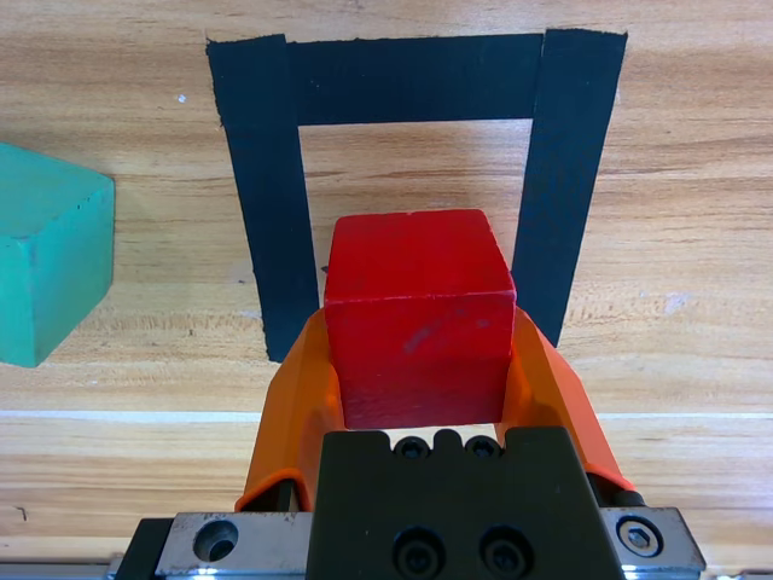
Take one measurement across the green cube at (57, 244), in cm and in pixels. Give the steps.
True size ~ 5.2 cm
Opposite edges: (57, 160), (57, 346)
Size in the image = 346 - 160 = 186 px
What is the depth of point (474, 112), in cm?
12.4
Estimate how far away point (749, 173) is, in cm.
13.0
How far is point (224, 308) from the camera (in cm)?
16.0
